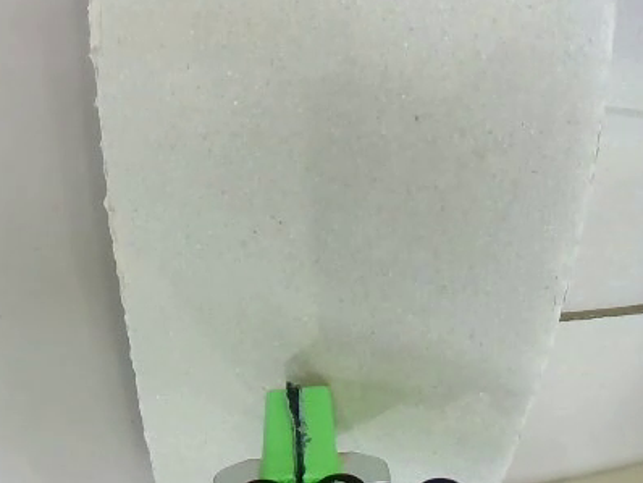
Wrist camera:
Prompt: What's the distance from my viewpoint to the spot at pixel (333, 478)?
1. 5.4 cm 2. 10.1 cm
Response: 2. 10.1 cm

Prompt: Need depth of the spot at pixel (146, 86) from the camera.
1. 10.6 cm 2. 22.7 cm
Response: 1. 10.6 cm

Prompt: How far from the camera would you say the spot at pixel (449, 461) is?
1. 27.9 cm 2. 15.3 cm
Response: 2. 15.3 cm

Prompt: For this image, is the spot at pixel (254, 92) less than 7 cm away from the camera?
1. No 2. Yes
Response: 1. No

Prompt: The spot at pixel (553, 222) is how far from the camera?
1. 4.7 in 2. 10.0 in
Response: 1. 4.7 in

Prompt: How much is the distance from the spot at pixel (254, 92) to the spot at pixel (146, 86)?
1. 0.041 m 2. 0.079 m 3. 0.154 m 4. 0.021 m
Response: 4. 0.021 m

